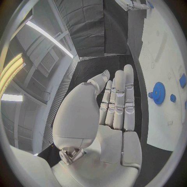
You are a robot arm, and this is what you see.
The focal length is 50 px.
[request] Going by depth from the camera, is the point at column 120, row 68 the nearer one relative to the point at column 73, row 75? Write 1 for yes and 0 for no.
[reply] 1
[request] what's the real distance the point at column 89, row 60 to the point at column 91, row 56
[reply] 10.6 cm
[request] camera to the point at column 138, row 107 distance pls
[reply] 54.9 cm
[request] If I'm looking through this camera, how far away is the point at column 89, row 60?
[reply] 118.8 cm
